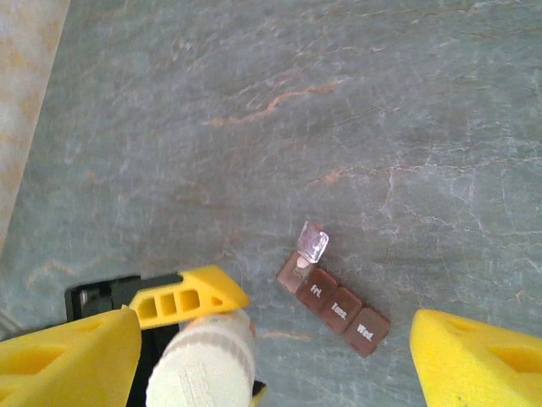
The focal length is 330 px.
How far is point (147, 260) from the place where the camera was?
0.441 m

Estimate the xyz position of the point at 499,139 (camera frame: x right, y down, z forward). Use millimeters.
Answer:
(198, -54, 290)

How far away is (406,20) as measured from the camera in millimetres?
333

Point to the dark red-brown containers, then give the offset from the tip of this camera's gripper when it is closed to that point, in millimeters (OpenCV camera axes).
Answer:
[334, 301], offset (57, 60, 219)

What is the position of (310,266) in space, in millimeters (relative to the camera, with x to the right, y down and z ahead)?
(35, 65, 327)

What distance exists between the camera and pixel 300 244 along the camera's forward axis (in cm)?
32.7

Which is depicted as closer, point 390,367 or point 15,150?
point 390,367

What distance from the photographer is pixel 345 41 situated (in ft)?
1.173

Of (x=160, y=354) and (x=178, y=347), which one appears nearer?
(x=178, y=347)

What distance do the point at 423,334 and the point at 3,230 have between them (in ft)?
2.532

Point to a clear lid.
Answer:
[313,242]

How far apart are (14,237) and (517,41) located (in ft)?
2.475

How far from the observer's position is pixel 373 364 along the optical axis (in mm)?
313

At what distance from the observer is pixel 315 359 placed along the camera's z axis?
336mm

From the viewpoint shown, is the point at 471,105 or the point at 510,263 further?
the point at 471,105

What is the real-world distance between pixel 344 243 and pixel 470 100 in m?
0.178

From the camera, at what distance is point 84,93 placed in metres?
0.533

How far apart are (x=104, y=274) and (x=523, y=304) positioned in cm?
49.3

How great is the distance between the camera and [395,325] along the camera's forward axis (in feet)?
1.015
